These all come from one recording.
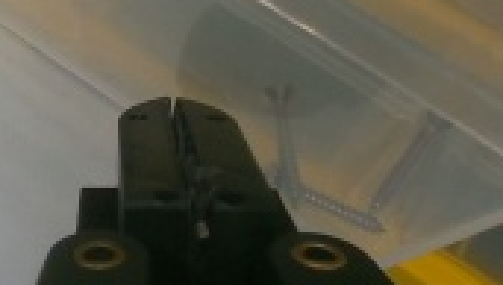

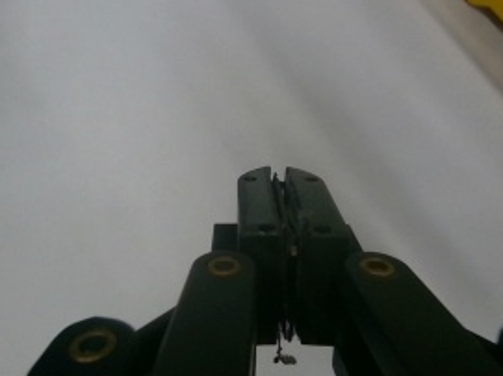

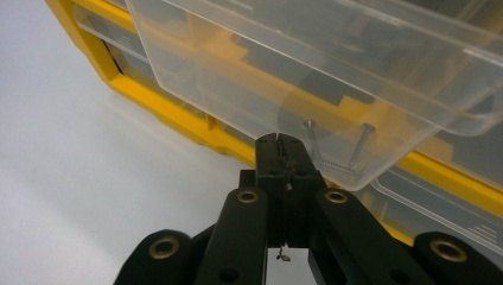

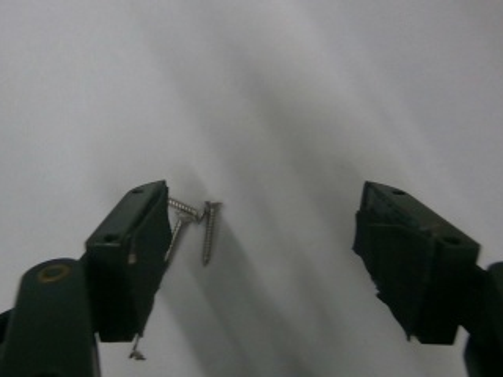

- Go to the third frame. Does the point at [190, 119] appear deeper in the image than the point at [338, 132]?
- yes
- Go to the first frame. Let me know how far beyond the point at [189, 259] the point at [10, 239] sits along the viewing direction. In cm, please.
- It's 14.2 cm farther away.
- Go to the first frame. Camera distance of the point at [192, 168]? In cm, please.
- 9.3 cm, roughly.
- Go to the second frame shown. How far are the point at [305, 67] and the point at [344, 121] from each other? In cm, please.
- Close to 3.8 cm.
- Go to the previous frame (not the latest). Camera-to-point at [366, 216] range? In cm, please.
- It's about 6.4 cm away.
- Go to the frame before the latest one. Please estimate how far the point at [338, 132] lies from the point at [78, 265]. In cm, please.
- Roughly 22.3 cm in a straight line.
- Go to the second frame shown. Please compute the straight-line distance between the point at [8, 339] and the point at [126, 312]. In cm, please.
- Looks like 6.0 cm.
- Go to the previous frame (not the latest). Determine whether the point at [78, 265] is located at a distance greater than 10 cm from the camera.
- yes
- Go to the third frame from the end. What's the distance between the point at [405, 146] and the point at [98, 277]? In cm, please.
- Approximately 17.8 cm.
